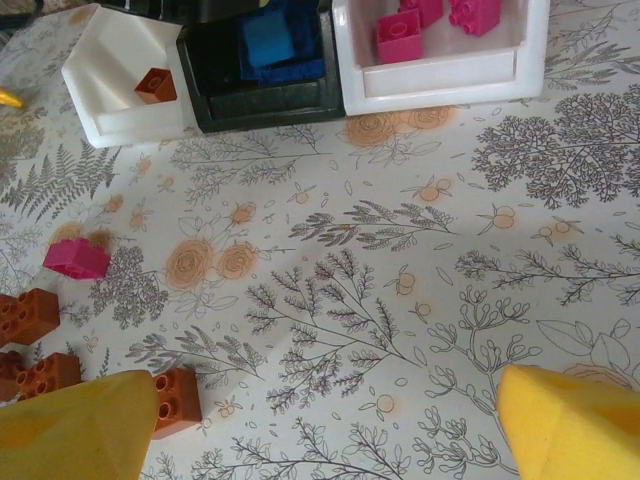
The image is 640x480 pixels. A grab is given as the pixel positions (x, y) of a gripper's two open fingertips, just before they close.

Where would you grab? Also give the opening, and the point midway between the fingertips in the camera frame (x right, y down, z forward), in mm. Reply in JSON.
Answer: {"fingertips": [[78, 289], [95, 237]], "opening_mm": 46, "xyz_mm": [-193, 19, 317]}

